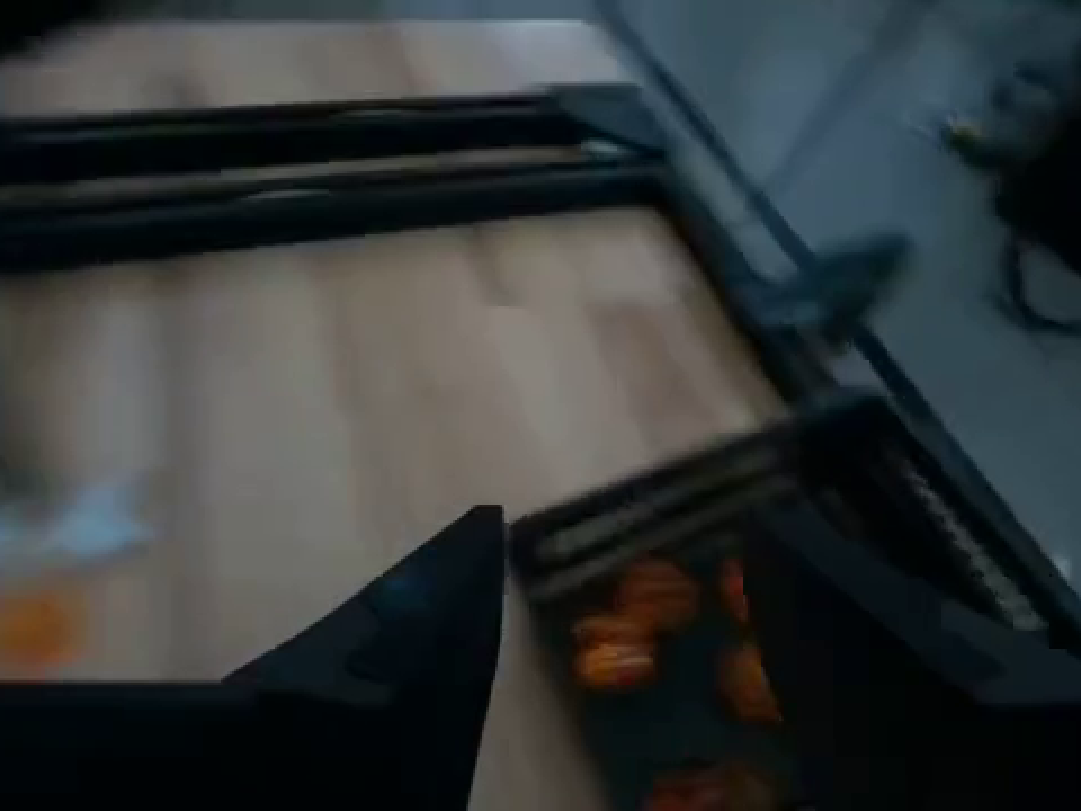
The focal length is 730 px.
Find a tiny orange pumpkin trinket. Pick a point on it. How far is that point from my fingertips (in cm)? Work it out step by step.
Where the fingertips would meet: pixel (624, 530), depth ≈ 10.9 cm
Tiny orange pumpkin trinket: pixel (658, 593), depth ≈ 24.0 cm
Ahead = object depth - fingertip depth = 24.0 - 10.9 = 13.1 cm
Right of the fingertips ≈ 2.4 cm
Down from the fingertips ≈ 4.3 cm
Distance = √(ahead² + right² + down²) = √(13.1² + 2.4² + 4.3²) = 14.0 cm
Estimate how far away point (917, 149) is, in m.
2.117
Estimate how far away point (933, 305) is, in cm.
170.4
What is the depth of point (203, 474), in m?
0.245
